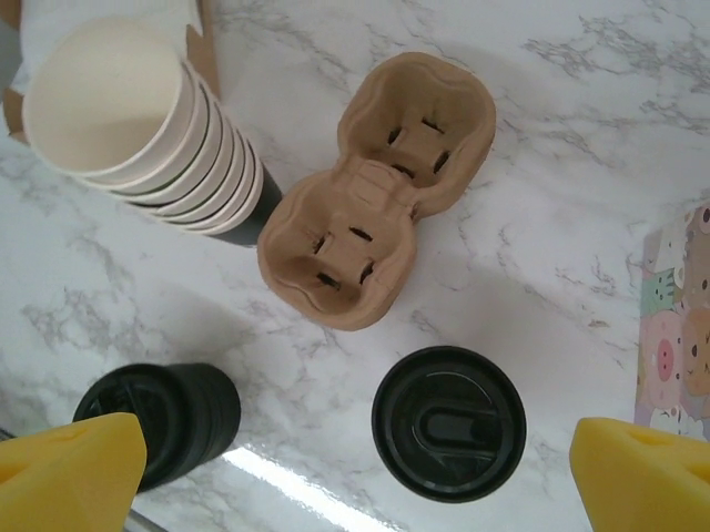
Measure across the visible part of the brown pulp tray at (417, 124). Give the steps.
Real span ≈ 21.3 cm
Edge pixels: (299, 309), (455, 67)
Span in the image = √((455 − 299)² + (309 − 67)²) = 288 px
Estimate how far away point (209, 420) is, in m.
0.329
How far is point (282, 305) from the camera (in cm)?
40.4
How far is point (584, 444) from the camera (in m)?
0.090
